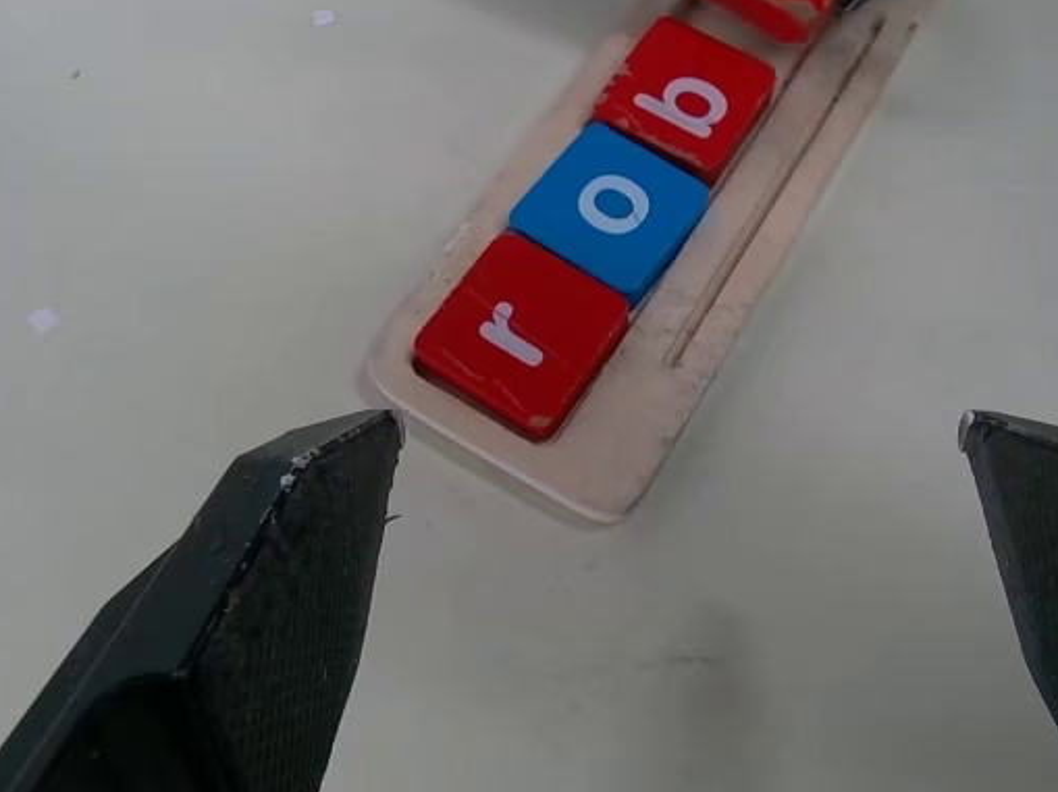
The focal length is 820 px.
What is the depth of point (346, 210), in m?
0.172
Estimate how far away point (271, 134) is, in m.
0.178
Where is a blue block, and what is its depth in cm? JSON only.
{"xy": [612, 208], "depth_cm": 16.2}
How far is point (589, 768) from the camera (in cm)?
13.1
